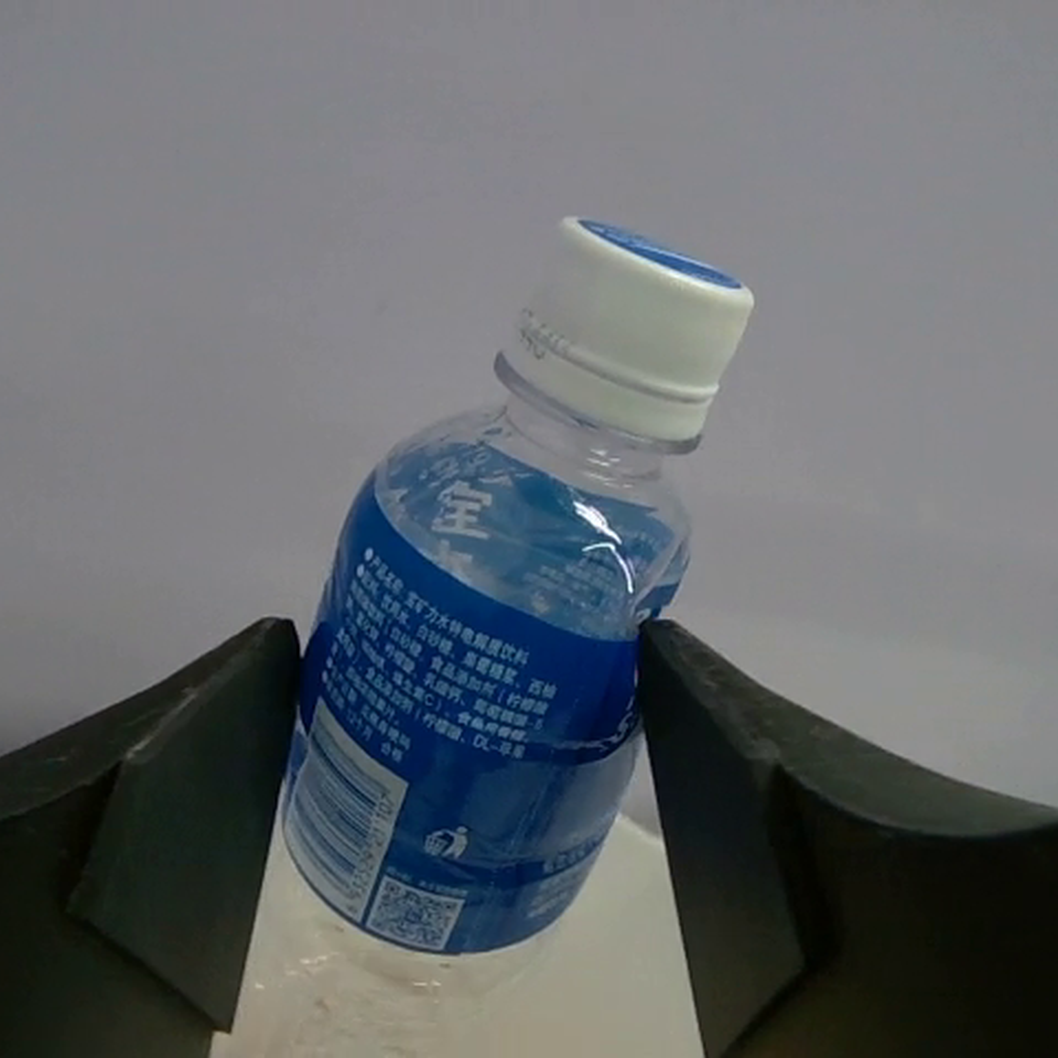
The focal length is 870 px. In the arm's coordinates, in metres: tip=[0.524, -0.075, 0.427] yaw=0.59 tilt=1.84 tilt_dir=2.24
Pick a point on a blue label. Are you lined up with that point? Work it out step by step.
Blue label: at (461, 765)
Going straight down, the gripper lands at: (466, 635)
Offset right in the picture: about 0.002 m
Offset up in the picture: about -0.024 m
Picture right, in the arm's axes = (cos(yaw), sin(yaw)) = (cos(0.59), sin(0.59)) = (0.831, 0.556)
Picture up, in the arm's axes = (-sin(yaw), cos(yaw)) = (-0.556, 0.831)
Move = offset right * picture right + offset up * picture up = 0.002 * (0.831, 0.556) + (-0.024) * (-0.556, 0.831) = (0.015, -0.019) m
Target = tip + move = (0.524, -0.075) + (0.015, -0.019) = (0.539, -0.094) m
Distance to move = sqrt(0.015^2 + (-0.019)^2) = 0.024 m
Lined up (within 0.02 m)? 0.024 >= 0.02, so no
